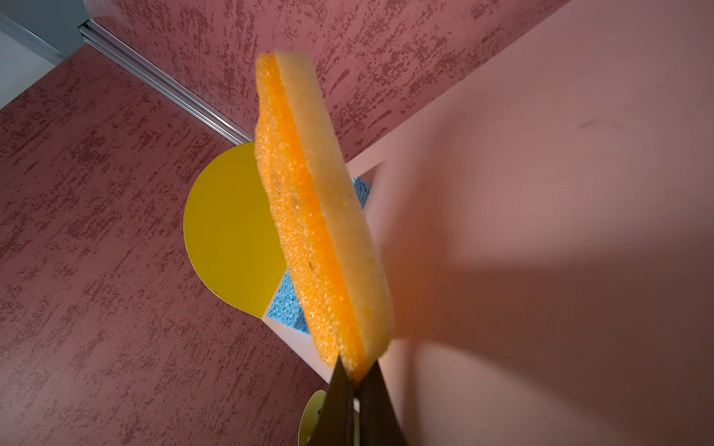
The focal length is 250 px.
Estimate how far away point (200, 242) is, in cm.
26.6
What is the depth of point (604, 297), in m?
0.061
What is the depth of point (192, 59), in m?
0.501
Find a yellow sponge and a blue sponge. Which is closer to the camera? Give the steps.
Yellow sponge: at (331, 307), depth ≈ 7.5 cm
Blue sponge: at (286, 310), depth ≈ 18.7 cm
Comparison: 7.5 < 18.7
Closer: yellow sponge
